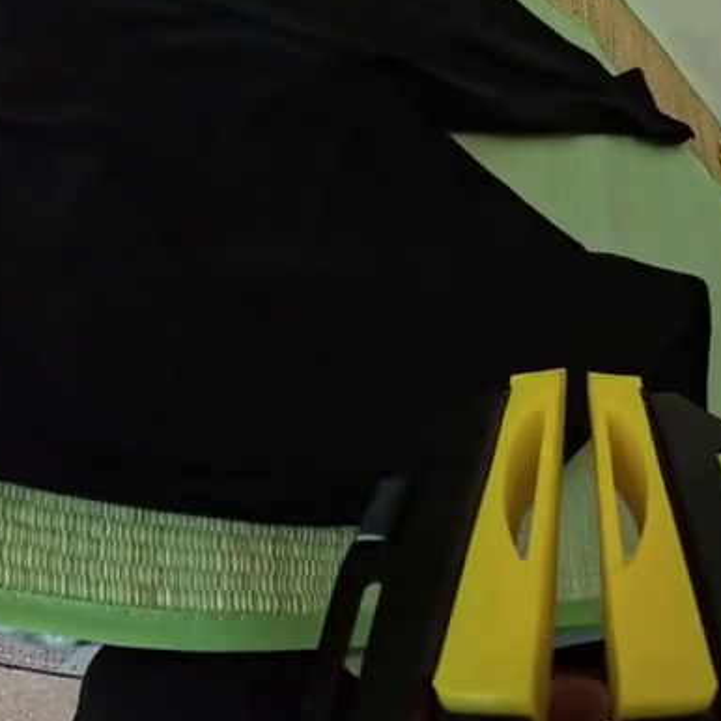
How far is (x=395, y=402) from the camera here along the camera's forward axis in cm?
29.0

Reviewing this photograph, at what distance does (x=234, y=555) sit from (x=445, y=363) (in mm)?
166

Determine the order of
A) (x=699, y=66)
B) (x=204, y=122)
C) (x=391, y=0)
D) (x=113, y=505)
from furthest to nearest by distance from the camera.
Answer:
(x=699, y=66) → (x=391, y=0) → (x=204, y=122) → (x=113, y=505)

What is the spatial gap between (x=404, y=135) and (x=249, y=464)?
244mm

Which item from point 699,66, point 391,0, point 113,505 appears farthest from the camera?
point 699,66

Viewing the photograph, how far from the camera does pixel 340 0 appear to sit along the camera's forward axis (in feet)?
1.204

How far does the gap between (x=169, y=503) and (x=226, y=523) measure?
0.026 meters

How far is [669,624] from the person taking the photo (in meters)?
0.057

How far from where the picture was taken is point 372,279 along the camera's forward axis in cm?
31.2

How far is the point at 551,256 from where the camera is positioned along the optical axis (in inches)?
16.33

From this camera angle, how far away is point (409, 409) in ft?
0.963

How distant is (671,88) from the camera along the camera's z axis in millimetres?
840

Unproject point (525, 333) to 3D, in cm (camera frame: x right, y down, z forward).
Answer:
(11.8, -2.1, 37.1)

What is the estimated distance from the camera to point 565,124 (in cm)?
52.1

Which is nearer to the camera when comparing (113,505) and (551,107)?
(113,505)

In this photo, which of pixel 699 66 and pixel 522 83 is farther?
pixel 699 66

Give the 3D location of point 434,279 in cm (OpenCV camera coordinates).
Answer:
(4.6, -5.2, 33.9)

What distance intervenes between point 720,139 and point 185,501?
1290 millimetres

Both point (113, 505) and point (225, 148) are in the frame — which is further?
point (225, 148)

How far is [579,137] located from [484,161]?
195 millimetres

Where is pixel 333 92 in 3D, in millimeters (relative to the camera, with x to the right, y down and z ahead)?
(-29, -173, 334)

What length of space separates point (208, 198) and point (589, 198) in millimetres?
412

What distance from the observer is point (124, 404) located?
22.0 cm
